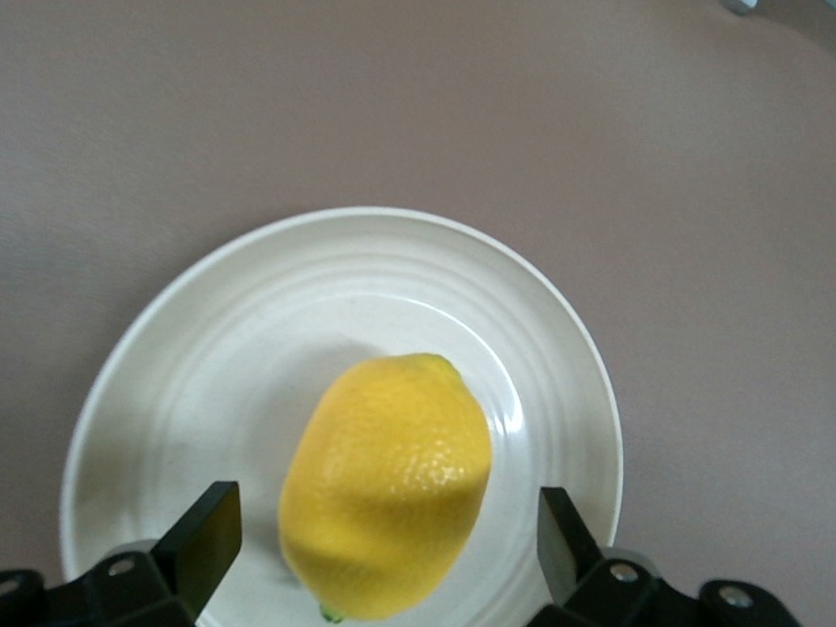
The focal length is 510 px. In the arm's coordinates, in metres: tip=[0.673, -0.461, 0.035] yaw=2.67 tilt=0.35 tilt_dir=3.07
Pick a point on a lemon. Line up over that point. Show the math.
Lemon: pixel (387, 480)
Going straight down, the gripper lands at: (390, 510)
Error right in the picture ≈ -0.008 m
Error up in the picture ≈ 0.017 m
Picture right, in the arm's axes = (cos(yaw), sin(yaw)) = (cos(2.67), sin(2.67)) = (-0.891, 0.454)
Picture up, in the arm's axes = (-sin(yaw), cos(yaw)) = (-0.454, -0.891)
Move = error right * picture right + error up * picture up = -0.008 * (-0.891, 0.454) + 0.017 * (-0.454, -0.891) = (-0.001, -0.019) m
Goal = tip + move = (0.673, -0.461) + (-0.001, -0.019) = (0.672, -0.480) m
Length of the move = sqrt((-0.001)^2 + (-0.019)^2) = 0.019 m
Lined up already (within 0.02 m)? 0.019 < 0.02, so yes
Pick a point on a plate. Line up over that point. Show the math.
Plate: pixel (204, 397)
Going straight down, the gripper lands at: (390, 510)
Error right in the picture ≈ -0.058 m
Error up in the picture ≈ 0.037 m
Picture right, in the arm's axes = (cos(yaw), sin(yaw)) = (cos(2.67), sin(2.67)) = (-0.891, 0.454)
Picture up, in the arm's axes = (-sin(yaw), cos(yaw)) = (-0.454, -0.891)
Move = error right * picture right + error up * picture up = -0.058 * (-0.891, 0.454) + 0.037 * (-0.454, -0.891) = (0.035, -0.059) m
Goal = tip + move = (0.673, -0.461) + (0.035, -0.059) = (0.708, -0.520) m
Length of the move = sqrt(0.035^2 + (-0.059)^2) = 0.069 m
Lined up already (within 0.02 m)? 0.069 >= 0.02, so no
